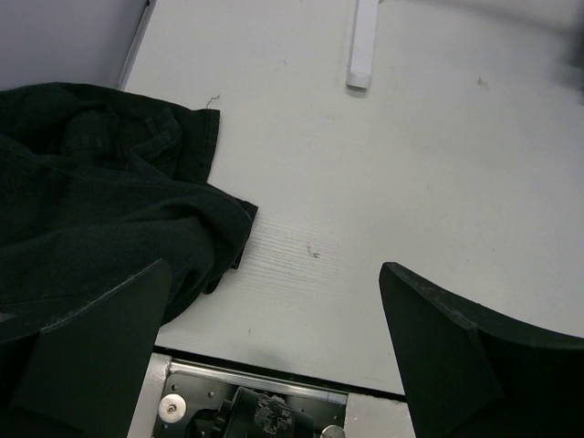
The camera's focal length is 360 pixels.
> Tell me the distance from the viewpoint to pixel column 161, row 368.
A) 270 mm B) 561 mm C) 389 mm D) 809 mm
C
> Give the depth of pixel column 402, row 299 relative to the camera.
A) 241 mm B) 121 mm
B
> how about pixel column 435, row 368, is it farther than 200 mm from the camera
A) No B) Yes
A
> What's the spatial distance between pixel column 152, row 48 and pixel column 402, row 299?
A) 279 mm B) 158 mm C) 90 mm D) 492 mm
D
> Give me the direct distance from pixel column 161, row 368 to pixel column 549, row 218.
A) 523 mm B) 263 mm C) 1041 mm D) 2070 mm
A
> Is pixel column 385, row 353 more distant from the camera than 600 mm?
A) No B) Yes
A
